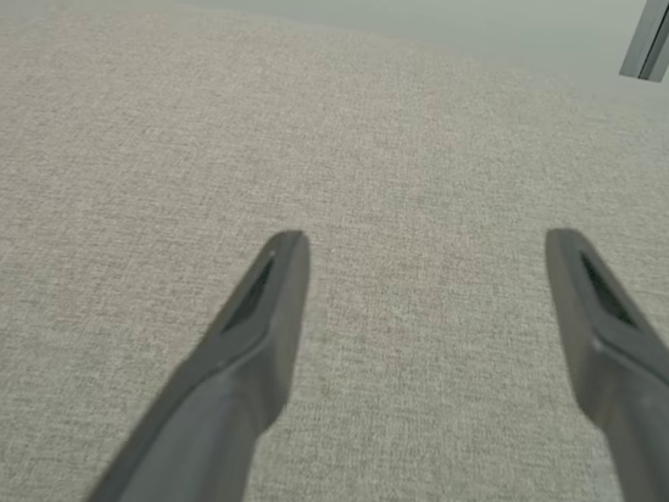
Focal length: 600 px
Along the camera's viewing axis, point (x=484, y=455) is 18.3 cm out.
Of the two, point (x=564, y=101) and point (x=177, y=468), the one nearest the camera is point (x=177, y=468).
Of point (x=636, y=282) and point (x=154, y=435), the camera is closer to point (x=154, y=435).
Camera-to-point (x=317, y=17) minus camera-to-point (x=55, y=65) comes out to 31.3 cm.
